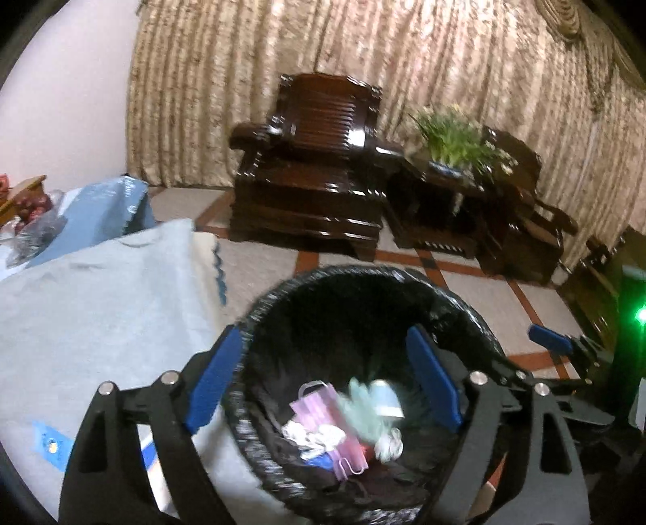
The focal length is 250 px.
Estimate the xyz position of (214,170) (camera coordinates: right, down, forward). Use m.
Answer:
(-0.959, -0.826, 1.894)

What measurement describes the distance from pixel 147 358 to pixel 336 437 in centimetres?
30.9

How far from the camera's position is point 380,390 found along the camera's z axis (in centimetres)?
40.8

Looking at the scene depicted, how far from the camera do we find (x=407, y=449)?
0.307 meters

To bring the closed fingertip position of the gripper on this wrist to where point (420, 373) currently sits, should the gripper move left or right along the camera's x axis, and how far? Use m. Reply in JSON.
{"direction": "right", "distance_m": 0.042}

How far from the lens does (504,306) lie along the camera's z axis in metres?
1.193

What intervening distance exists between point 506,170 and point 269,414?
61.68 inches

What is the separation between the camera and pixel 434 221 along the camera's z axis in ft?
5.377

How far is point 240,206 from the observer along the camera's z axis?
120.9 centimetres

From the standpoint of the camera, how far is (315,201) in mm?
1183

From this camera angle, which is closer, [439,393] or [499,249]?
[439,393]

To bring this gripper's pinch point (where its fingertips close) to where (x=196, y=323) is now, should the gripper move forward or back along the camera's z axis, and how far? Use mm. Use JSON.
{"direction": "forward", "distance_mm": 108}

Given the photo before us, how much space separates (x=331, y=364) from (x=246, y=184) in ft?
3.325

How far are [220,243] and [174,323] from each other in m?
1.146

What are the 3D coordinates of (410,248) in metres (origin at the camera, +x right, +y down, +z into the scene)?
(0.547, -0.107, 1.534)

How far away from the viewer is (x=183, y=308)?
0.245 m

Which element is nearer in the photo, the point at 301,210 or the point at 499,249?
the point at 301,210

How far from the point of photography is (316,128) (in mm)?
1507

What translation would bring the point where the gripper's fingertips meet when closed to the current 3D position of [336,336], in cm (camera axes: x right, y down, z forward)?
(1.8, 7.7, 25.3)

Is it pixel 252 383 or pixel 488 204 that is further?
pixel 488 204

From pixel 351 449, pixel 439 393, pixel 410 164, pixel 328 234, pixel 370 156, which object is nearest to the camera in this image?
pixel 439 393

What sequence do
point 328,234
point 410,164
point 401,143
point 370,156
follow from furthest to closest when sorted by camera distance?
1. point 401,143
2. point 410,164
3. point 328,234
4. point 370,156

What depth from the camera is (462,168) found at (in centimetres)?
133.7

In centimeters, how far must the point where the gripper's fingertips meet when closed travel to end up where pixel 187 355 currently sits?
16.9

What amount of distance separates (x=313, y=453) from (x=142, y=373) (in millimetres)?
274

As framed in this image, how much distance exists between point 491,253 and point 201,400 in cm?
180.8

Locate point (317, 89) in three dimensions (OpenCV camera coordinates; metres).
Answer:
(-0.056, -1.208, 1.394)
